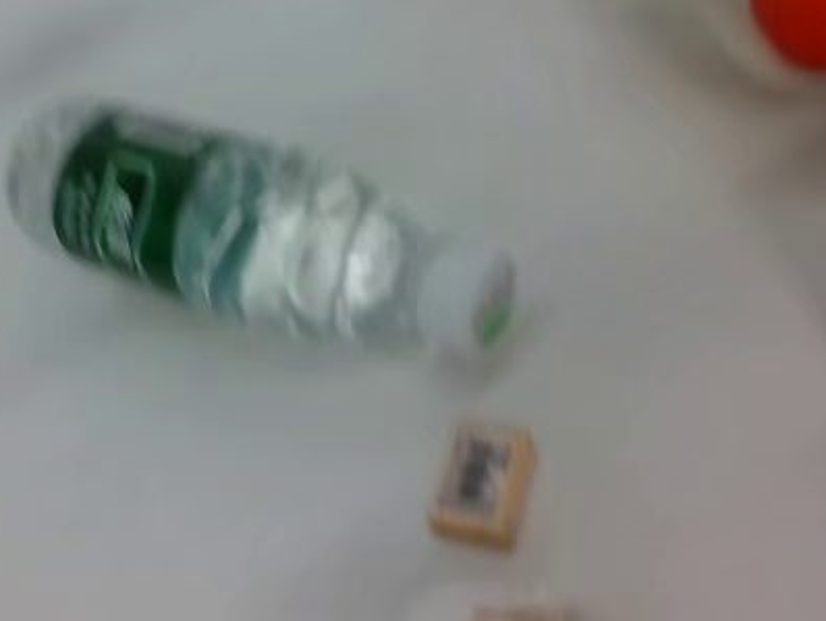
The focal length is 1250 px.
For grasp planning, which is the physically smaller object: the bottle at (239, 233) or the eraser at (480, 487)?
The eraser
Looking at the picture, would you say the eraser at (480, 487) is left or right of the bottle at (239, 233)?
Right
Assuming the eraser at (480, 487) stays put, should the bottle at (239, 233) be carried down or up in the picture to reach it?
Down
